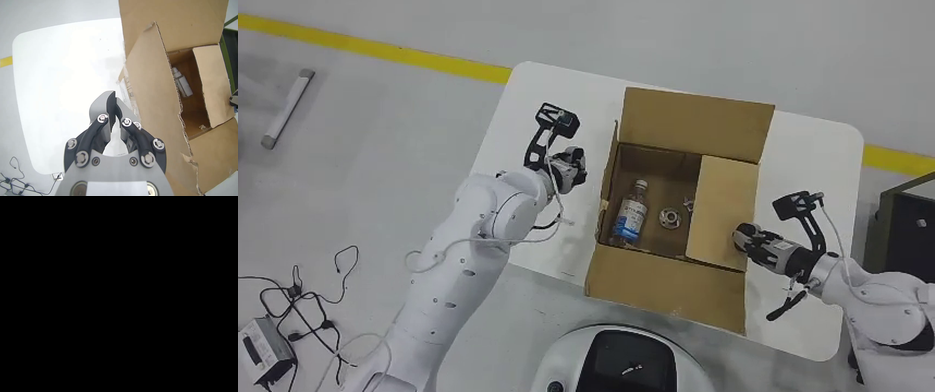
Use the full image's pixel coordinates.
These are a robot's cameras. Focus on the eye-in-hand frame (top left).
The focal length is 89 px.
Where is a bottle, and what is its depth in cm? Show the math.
Pixel: (181, 81)
Opposite edges: (174, 67), (188, 96)
Apparent size = sqrt((188 - 174)^2 + (96 - 67)^2) = 32 px
Real size: about 13.4 cm
Depth = focal length * real size / apparent size = 89 * 13.4 / 32 = 37.3 cm
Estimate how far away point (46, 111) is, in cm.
33.4
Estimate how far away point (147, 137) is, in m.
0.08
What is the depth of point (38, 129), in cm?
32.9
